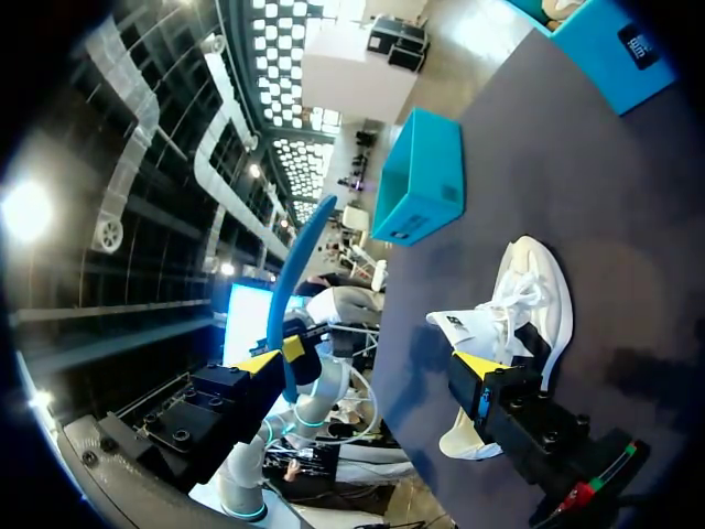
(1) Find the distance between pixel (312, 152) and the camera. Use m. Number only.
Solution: 6.46
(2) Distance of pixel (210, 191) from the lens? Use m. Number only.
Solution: 4.70
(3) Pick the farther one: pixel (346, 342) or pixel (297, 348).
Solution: pixel (346, 342)
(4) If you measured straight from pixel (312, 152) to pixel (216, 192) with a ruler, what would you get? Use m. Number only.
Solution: 3.18
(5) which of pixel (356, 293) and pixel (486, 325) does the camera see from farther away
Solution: pixel (356, 293)
